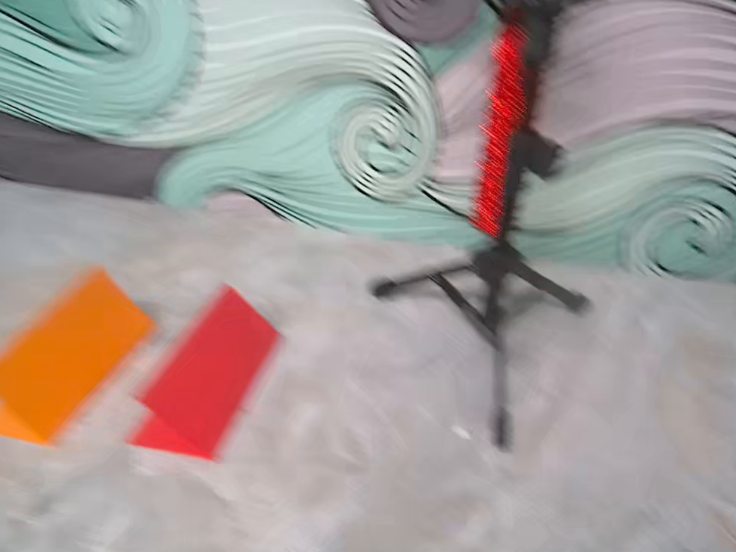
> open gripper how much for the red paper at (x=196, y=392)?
I'd estimate 0.059 m.
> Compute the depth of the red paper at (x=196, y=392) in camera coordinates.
That's 0.353 m.
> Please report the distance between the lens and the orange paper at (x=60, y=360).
Somewhere near 0.352 m.
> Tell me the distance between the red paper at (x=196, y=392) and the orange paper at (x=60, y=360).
It's about 0.097 m.
